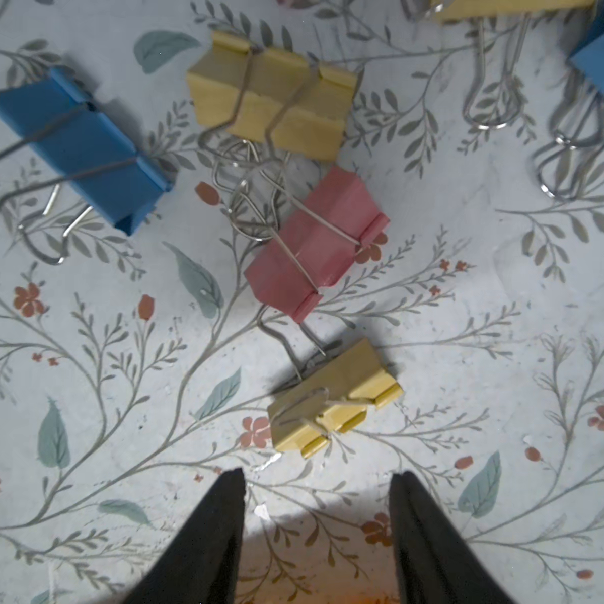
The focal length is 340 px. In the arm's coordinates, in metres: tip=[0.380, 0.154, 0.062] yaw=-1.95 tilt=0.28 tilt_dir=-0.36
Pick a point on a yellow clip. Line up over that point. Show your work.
Yellow clip: pixel (333, 403)
Where the gripper would land: (323, 424)
Error right in the image ≈ 0.004 m
Error up in the image ≈ 0.009 m
Image right, in the arm's axes = (cos(yaw), sin(yaw)) = (cos(-1.95), sin(-1.95)) = (-0.370, -0.929)
Image up, in the arm's axes = (-sin(yaw), cos(yaw)) = (0.929, -0.370)
Move = error right * image right + error up * image up = 0.004 * (-0.370, -0.929) + 0.009 * (0.929, -0.370) = (0.007, -0.007) m
Goal = tip + move = (0.380, 0.154) + (0.007, -0.007) = (0.387, 0.147) m
Distance to move = sqrt(0.007^2 + (-0.007)^2) = 0.010 m
Lined up before the move (within 0.02 m)? 0.010 < 0.02, so yes
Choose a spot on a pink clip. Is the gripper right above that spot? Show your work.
Pink clip: pixel (318, 245)
Where the gripper would land: (323, 424)
Error right in the image ≈ -0.002 m
Error up in the image ≈ 0.063 m
Image right, in the arm's axes = (cos(yaw), sin(yaw)) = (cos(-1.95), sin(-1.95)) = (-0.370, -0.929)
Image up, in the arm's axes = (-sin(yaw), cos(yaw)) = (0.929, -0.370)
Move = error right * image right + error up * image up = -0.002 * (-0.370, -0.929) + 0.063 * (0.929, -0.370) = (0.059, -0.021) m
Goal = tip + move = (0.380, 0.154) + (0.059, -0.021) = (0.439, 0.133) m
Distance to move = sqrt(0.059^2 + (-0.021)^2) = 0.063 m
Lined up (within 0.02 m)? 0.063 >= 0.02, so no
